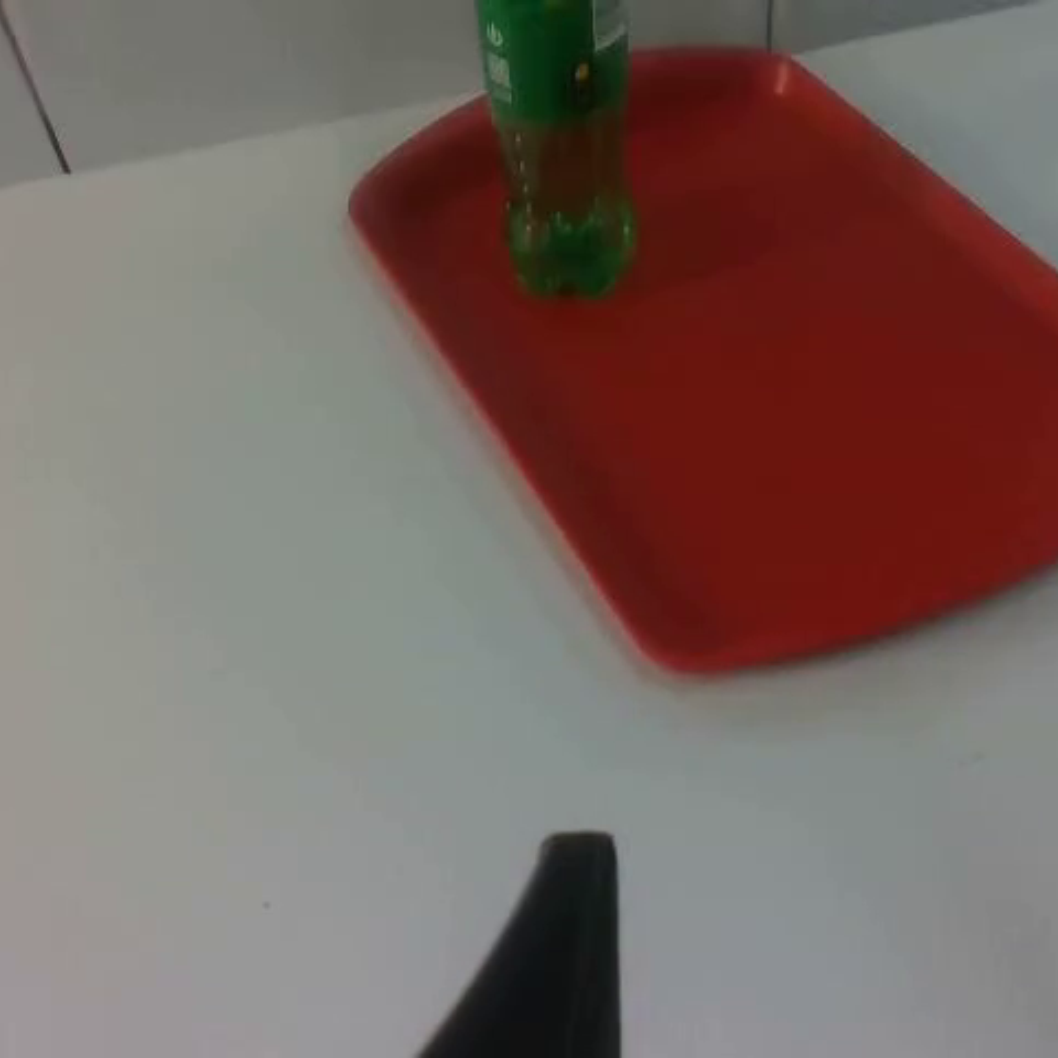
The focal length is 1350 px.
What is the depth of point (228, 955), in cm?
42.8
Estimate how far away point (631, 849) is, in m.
0.445
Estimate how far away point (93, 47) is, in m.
0.675
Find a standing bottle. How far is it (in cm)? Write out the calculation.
Location: (563, 157)
Edge pixels: (498, 151), (623, 146)
Size in pixels = √((623 − 498)² + (151 − 146)²) = 125 px
Real size ≈ 5.4 cm
Depth = focal length × real size / size in pixels = 1350 × 5.4 / 125 = 58.3 cm
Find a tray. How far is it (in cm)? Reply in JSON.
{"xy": [869, 439], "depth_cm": 55.9}
